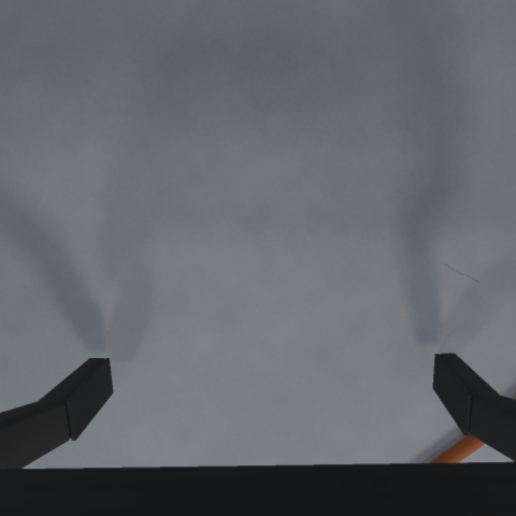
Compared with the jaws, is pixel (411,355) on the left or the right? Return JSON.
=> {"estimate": "right"}
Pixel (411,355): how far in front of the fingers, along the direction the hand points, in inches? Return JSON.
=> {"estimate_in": 0.4}
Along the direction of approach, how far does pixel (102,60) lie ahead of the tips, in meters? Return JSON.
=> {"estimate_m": 0.007}
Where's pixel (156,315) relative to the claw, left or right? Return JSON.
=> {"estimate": "left"}
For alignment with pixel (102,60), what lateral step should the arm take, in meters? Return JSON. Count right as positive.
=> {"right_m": -0.051}
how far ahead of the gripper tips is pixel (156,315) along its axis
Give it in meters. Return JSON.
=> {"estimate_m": 0.008}
